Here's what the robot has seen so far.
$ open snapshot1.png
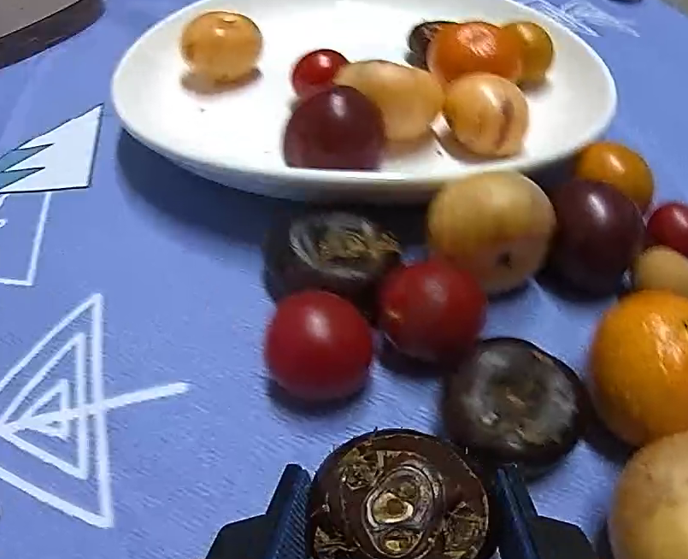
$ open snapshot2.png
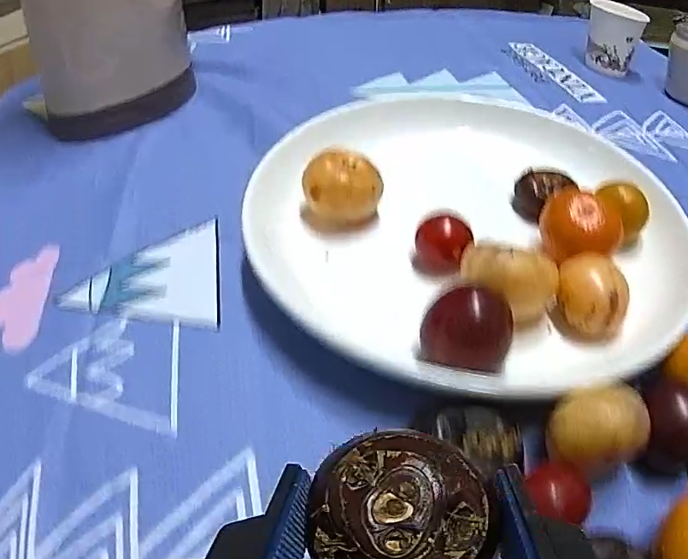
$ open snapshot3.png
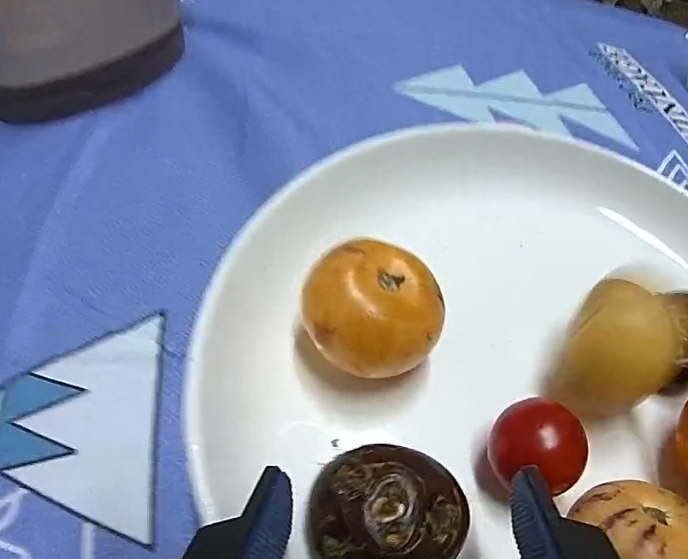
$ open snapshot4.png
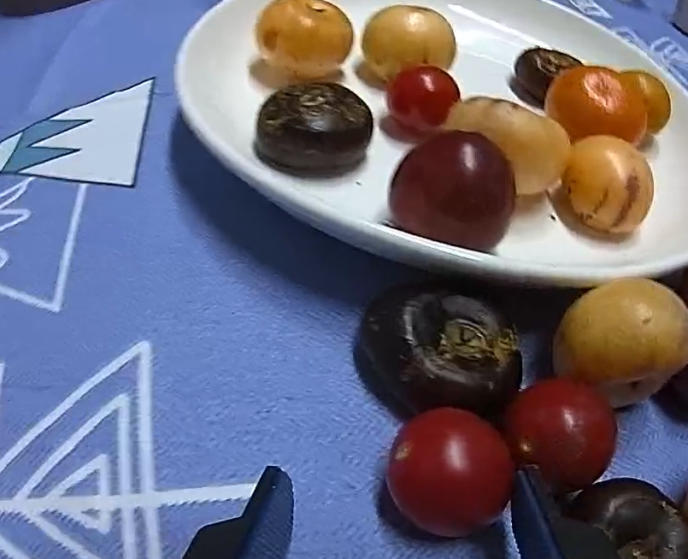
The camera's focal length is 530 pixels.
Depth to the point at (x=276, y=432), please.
13.7 centimeters

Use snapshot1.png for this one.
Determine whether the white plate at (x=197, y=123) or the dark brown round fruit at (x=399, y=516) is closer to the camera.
The dark brown round fruit

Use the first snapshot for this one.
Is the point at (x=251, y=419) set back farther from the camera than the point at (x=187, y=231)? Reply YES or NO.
NO

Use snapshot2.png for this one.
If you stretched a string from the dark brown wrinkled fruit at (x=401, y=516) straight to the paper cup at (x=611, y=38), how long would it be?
59.5 centimeters

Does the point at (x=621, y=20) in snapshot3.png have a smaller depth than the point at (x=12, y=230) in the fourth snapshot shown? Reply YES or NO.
NO

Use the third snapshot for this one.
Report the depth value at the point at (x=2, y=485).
14.8 centimeters

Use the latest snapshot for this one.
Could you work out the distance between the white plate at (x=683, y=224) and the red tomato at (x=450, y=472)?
15.3 centimeters

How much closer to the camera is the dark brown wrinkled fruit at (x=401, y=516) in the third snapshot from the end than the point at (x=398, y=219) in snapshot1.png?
10.6 centimeters

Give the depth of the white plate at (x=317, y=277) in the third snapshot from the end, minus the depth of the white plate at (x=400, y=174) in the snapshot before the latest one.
5.3 centimeters

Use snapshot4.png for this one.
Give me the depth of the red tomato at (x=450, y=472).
10.7 centimeters

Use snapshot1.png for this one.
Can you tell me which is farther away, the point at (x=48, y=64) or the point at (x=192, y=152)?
The point at (x=48, y=64)

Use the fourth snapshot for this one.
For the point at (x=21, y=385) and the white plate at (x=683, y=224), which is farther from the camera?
The white plate at (x=683, y=224)

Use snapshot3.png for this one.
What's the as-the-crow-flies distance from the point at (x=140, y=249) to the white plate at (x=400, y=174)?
11.8 centimeters

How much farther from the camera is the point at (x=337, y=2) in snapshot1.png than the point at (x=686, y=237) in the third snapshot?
12.1 centimeters

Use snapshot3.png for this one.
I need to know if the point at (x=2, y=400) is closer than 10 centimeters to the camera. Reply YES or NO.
NO

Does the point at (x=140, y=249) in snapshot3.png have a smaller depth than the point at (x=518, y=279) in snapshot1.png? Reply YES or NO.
NO

